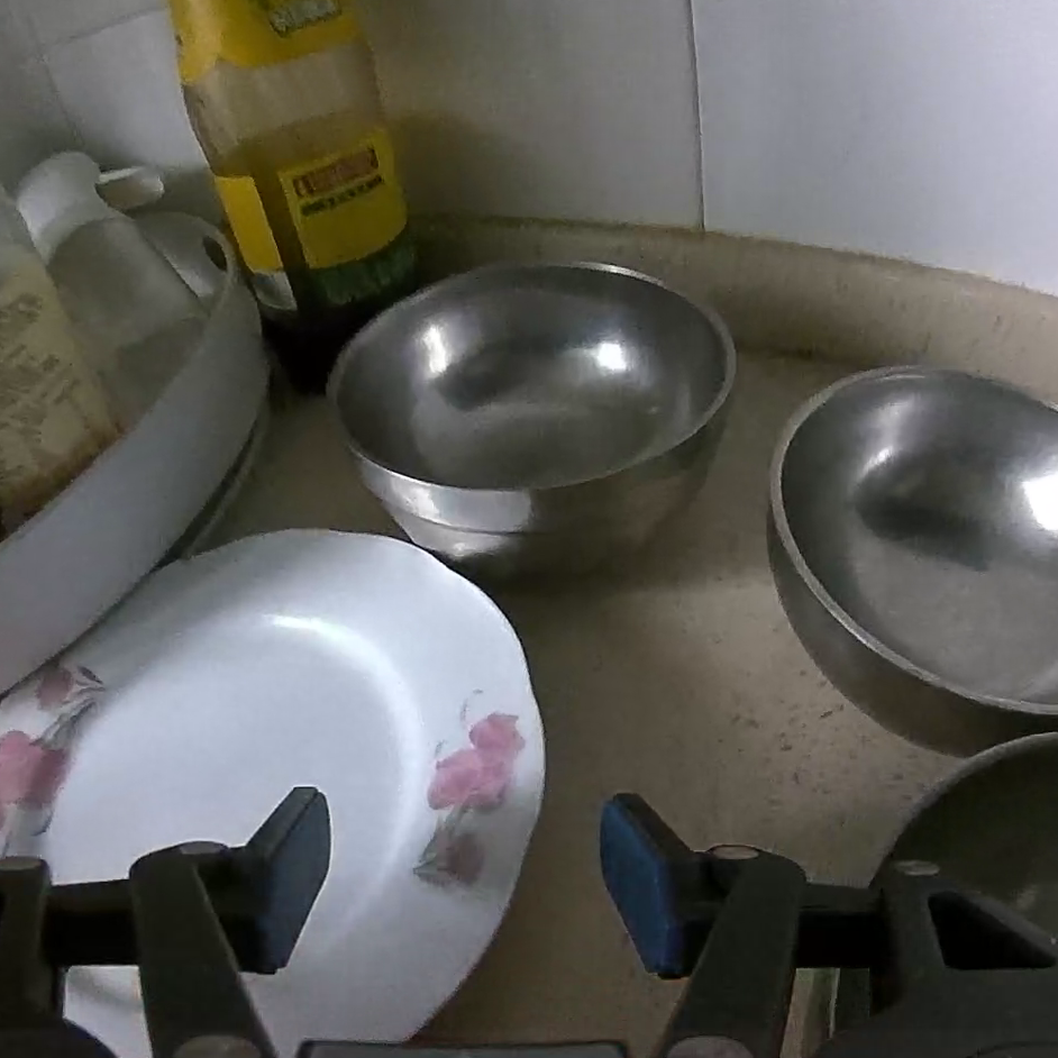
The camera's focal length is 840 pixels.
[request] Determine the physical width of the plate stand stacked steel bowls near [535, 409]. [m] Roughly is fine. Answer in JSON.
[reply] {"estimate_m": 0.10}
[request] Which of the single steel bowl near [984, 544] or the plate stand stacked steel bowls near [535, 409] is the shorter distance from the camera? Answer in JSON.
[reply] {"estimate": "single steel bowl"}
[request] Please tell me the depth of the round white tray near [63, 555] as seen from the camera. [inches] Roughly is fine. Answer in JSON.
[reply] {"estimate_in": 9}
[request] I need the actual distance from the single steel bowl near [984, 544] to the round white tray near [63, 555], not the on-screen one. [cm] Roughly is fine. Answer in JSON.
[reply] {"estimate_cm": 26}
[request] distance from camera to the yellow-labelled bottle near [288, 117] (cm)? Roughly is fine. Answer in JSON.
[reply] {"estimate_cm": 24}
